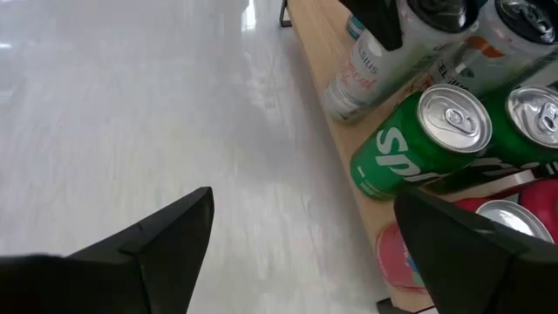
**Question:** Sweeping left in the camera image, does the gripper travel away from or toward the red can at column 396, row 262?
**Answer:** away from

**Question:** Do you agree or disagree: the gripper isn't to the right of the red can at column 396, row 262 in the wrist camera image.
**Answer:** agree

